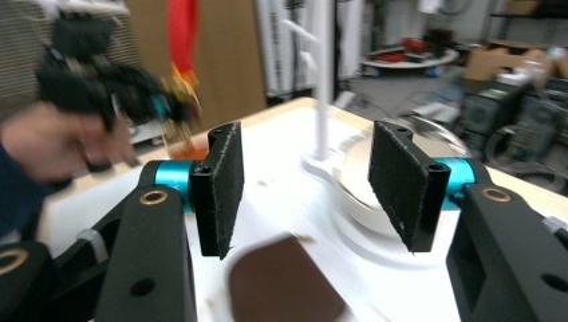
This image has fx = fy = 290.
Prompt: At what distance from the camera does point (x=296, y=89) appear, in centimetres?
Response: approximately 208.2 centimetres

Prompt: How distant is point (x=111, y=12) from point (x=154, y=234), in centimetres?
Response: approximately 25.8 centimetres

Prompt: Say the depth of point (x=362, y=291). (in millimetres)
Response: approximately 279 millimetres

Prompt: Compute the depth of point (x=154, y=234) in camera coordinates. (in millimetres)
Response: approximately 62 millimetres

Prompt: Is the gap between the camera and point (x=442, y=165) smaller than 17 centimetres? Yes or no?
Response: yes

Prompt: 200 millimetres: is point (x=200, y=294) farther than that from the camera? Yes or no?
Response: yes

